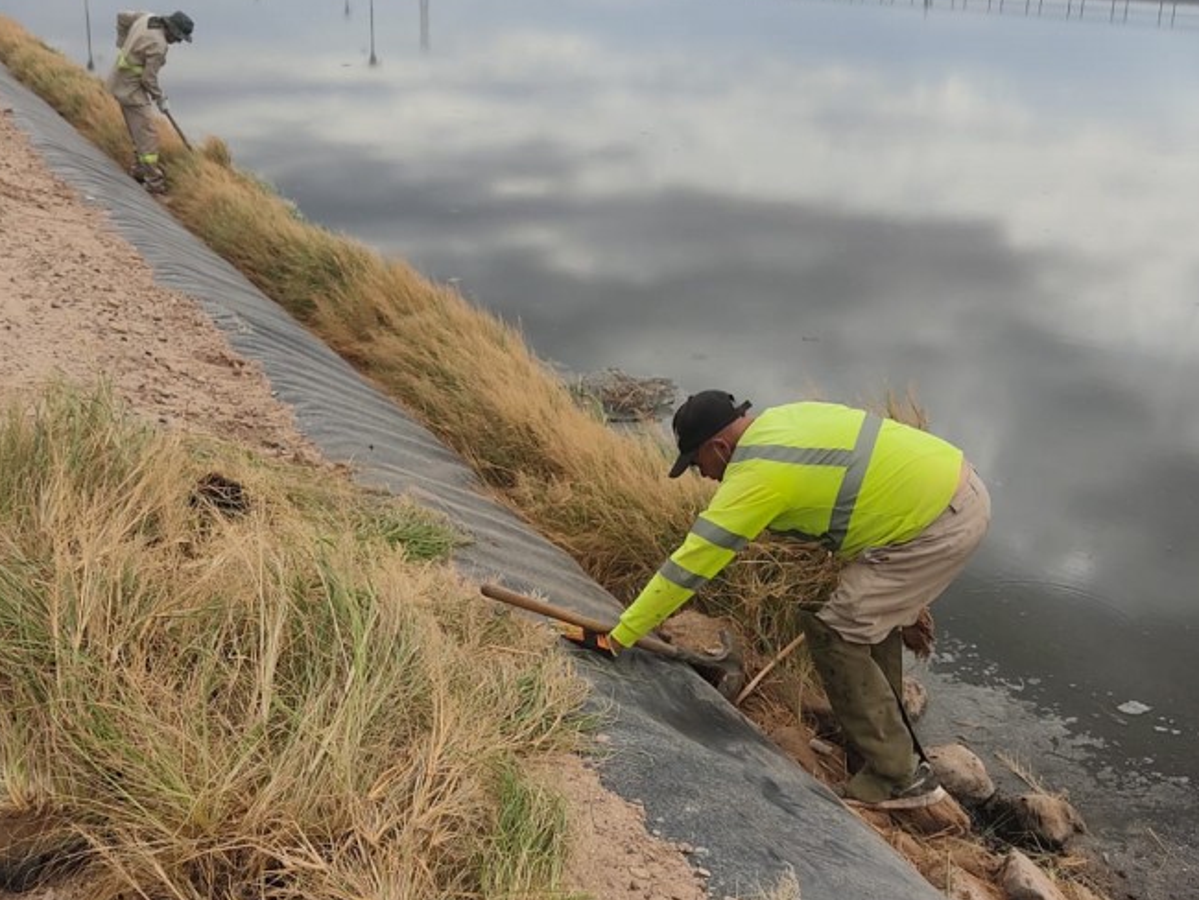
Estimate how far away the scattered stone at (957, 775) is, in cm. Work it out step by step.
Endpoints: (945, 743), (980, 805)
True size: about 28.8 cm
Apparent size = sqrt((980 - 945)^2 + (805 - 743)^2) = 71 px
Focal length: about 1190 px
Depth = focal length * true size / apparent size = 1190 * 28.8 / 71 = 482.7 cm
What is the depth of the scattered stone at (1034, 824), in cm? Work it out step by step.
Endpoints: (984, 808), (1084, 829)
True size: about 40.1 cm
Apparent size = sqrt((1084 - 984)^2 + (829 - 808)^2) = 102 px
Depth = focal length * true size / apparent size = 1190 * 40.1 / 102 = 467.8 cm
